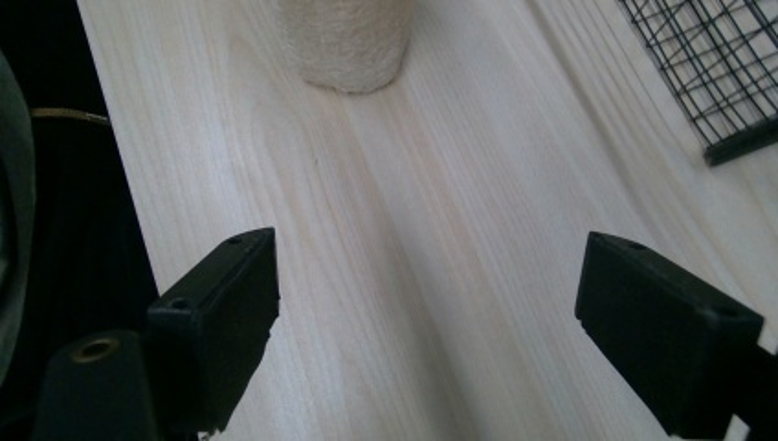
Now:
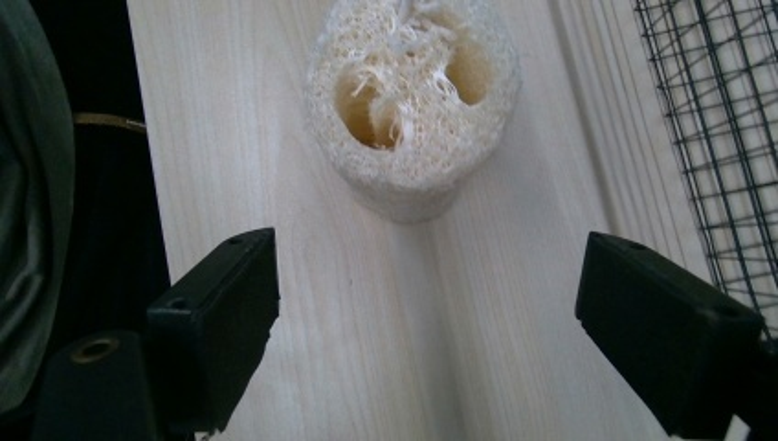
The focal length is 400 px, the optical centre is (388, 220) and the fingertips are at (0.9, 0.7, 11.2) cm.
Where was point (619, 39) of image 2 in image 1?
out of view
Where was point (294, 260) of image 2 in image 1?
[257, 151]
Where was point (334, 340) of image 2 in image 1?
[309, 222]
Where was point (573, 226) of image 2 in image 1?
[539, 91]
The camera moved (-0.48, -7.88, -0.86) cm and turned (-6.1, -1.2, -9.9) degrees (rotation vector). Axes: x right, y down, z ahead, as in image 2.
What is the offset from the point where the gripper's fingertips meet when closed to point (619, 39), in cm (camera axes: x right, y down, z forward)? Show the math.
Same point in image 1: out of view, so can't triangulate
Depth ≈ 18.8 cm
Right of the camera ≈ 11.0 cm
Down from the camera ≈ -8.6 cm
Offset = (right, down, depth) − fingertips = (11.0, -8.6, 18.8) − (0.9, 0.7, 11.2) = (10.1, -9.3, 7.6) cm
Between the fingers? no
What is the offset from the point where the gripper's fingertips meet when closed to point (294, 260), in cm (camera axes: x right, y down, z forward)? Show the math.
Same point in image 1: (257, 151)
Lens distortion: small
Without the rotation = (257, 151) rotated by (6.1, 1.2, 9.9) degrees = (281, 85)
Parallax in y = 85 − 260 = -175 px
Pixels from centre = 85 − 220 = -135 px
Depth = (focal length × move down − pixels from centre × move ahead) / parallax = (400 × (-7.88) − (-135) × (-0.86)) / (-175) = (-3152 − 116.1) / (-175) = -3268.1 / (-175) = 18.7 cm
Right of the camera = (x − centre x) × depth / focal length = (294 − 388) × 18.7 / 400 = -4.4 cm
Down from the camera = (y − centre y) × depth / focal length = (260 − 220) × 18.7 / 400 = 1.9 cm
Offset = (right, down, depth) − fingertips = (-4.4, 1.9, 18.7) − (0.9, 0.7, 11.2) = (-5.3, 1.2, 7.5) cm
Between the fingers? no
